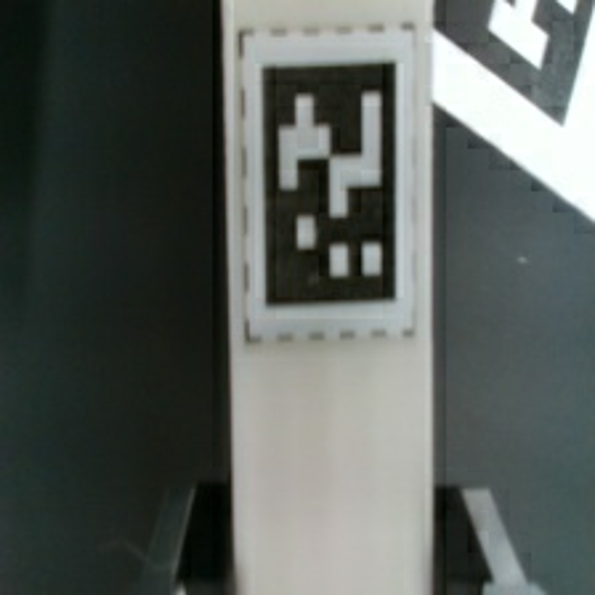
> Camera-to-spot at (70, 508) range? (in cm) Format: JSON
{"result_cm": 13.0}
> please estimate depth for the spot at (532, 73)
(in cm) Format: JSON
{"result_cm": 12.7}
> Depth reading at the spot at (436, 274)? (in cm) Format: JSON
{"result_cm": 13.1}
